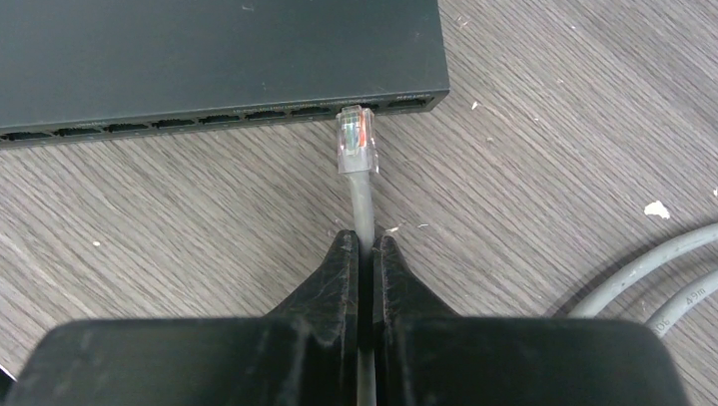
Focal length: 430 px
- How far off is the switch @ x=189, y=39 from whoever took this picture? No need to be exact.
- 128mm.
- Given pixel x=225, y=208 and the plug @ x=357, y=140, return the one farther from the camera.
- Pixel x=225, y=208.
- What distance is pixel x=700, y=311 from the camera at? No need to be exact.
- 160mm.
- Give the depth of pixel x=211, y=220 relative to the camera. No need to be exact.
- 150mm.
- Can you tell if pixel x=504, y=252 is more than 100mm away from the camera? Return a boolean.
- True
